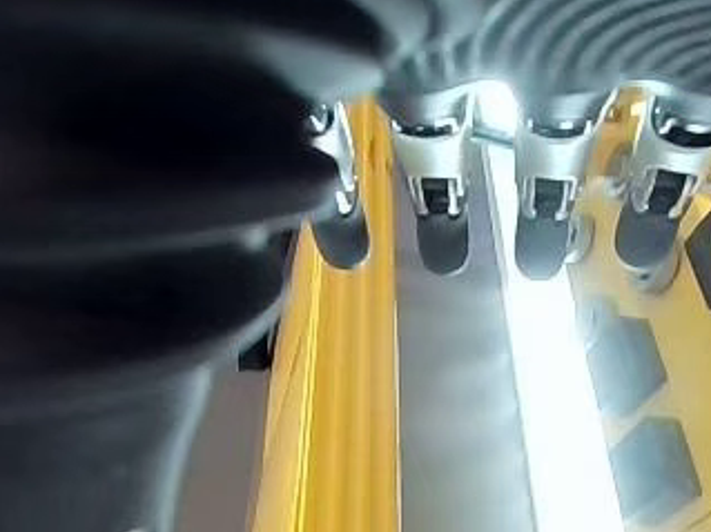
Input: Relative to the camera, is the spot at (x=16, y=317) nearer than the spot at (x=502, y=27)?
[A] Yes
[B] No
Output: A
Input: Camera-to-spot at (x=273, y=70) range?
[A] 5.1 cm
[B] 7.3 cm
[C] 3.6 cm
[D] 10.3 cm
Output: B
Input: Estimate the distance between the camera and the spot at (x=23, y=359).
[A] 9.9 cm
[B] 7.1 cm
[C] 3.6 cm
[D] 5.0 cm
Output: B
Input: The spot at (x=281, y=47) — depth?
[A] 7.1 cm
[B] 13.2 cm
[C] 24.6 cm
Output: A
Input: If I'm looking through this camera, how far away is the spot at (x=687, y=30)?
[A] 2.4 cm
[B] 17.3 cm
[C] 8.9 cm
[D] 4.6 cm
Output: C
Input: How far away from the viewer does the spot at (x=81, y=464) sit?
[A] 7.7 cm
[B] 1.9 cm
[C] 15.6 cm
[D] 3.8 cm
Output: A
